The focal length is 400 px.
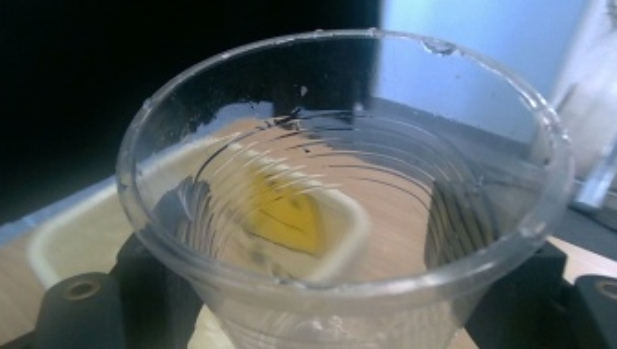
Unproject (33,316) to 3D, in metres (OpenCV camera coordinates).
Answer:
(-0.251, 0.130, 0.345)

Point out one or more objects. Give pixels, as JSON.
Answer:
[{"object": "clear ribbed plastic cup", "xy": [338, 215]}]

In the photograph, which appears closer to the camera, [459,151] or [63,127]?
[459,151]

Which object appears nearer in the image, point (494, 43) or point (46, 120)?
point (46, 120)

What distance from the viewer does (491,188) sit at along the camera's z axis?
0.309ft

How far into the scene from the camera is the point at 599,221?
1.47m

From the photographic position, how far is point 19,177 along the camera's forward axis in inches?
41.12

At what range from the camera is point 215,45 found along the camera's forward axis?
53.53 inches

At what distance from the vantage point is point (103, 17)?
1.04 metres

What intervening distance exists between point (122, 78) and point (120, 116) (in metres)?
0.12

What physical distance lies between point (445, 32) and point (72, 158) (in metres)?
1.48

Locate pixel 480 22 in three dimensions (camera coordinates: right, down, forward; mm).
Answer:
(662, -586, 1599)

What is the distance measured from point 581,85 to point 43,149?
258.2 cm

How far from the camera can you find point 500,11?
1545mm

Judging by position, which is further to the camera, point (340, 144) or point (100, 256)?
point (100, 256)

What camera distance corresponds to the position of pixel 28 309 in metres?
0.35

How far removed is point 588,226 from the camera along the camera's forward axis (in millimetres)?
1440
